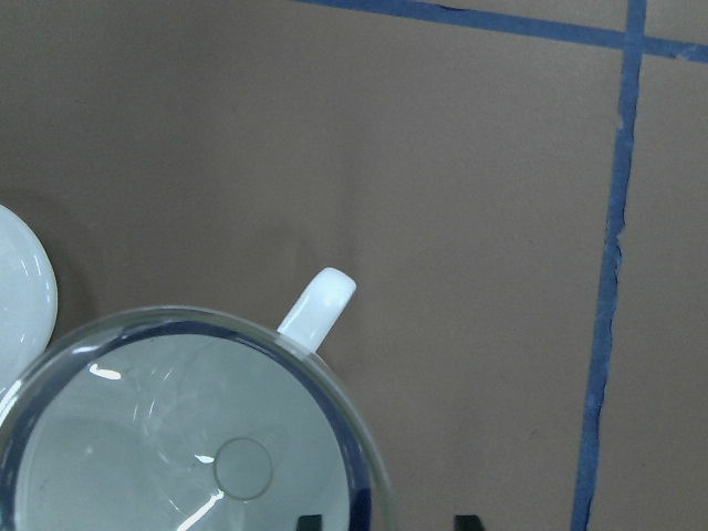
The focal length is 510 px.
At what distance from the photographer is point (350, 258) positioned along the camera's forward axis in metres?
0.256

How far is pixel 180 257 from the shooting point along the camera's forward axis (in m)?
0.256

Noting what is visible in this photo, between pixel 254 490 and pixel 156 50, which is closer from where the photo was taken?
pixel 254 490

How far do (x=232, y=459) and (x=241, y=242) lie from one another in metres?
0.102

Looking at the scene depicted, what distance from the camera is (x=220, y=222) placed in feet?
0.844

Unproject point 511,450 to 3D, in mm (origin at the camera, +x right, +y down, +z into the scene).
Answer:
(76, 89, 248)

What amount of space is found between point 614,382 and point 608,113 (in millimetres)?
135

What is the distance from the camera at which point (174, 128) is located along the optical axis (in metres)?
0.261

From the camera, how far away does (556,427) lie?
24.9 centimetres

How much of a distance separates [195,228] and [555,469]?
212 mm

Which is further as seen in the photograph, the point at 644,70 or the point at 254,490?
the point at 644,70

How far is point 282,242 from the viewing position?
0.256 meters

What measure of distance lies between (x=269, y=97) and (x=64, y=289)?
14.0 centimetres

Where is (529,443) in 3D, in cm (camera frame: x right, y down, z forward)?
(8.5, 8.5, 24.8)

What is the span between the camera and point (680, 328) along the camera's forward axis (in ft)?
0.827

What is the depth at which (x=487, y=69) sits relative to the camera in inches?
10.36

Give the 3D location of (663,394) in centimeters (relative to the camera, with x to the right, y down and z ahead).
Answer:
(15.1, 6.2, 25.0)

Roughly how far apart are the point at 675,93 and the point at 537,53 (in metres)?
0.073

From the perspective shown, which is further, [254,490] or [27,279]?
[27,279]

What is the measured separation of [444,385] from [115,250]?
0.578 feet

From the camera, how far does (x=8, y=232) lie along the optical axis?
0.251 meters
